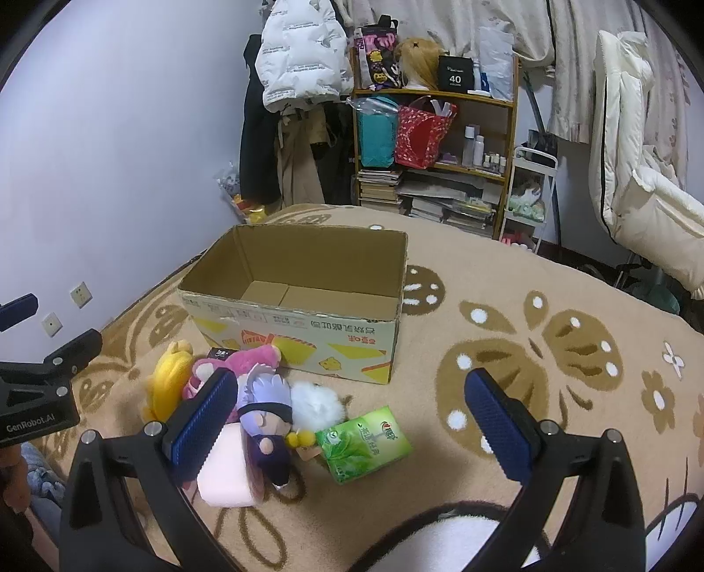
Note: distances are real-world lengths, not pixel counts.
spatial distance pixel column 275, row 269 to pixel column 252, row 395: 230 millimeters
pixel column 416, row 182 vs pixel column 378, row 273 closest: Pixel column 378, row 273
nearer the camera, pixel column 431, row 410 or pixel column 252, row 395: Pixel column 252, row 395
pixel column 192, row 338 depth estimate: 348 millimeters
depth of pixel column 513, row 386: 269 millimeters
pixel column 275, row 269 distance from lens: 403 millimeters
